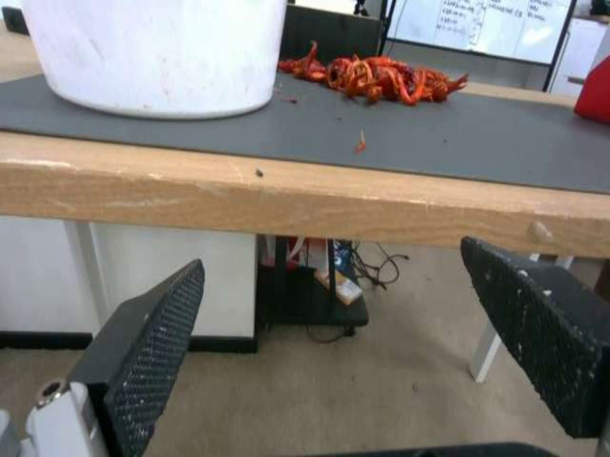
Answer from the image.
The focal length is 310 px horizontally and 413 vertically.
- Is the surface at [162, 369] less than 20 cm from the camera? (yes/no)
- yes
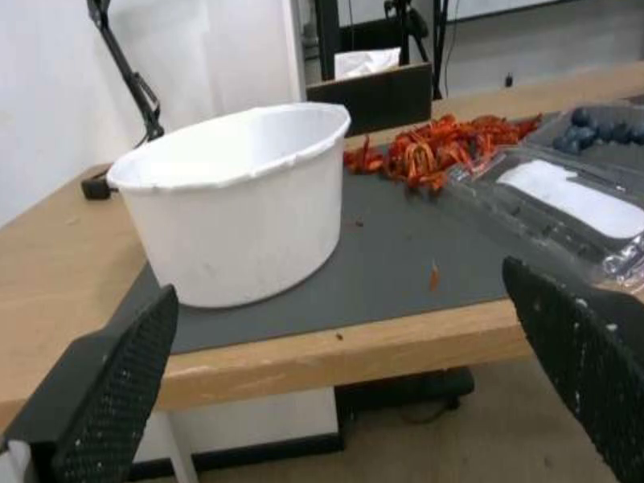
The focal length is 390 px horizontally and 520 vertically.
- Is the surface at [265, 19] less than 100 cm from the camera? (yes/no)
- yes
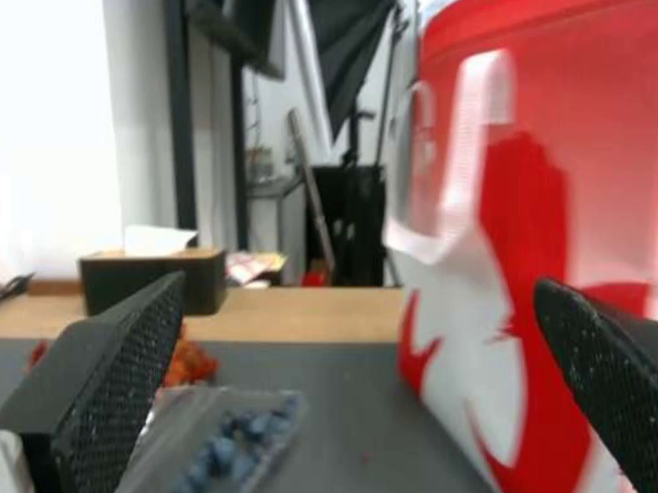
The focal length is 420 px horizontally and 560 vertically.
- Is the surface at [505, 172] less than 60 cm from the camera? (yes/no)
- yes
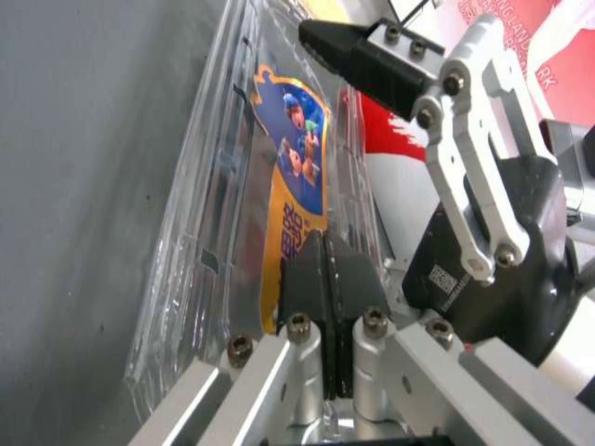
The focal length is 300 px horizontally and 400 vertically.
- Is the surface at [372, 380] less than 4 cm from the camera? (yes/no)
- no
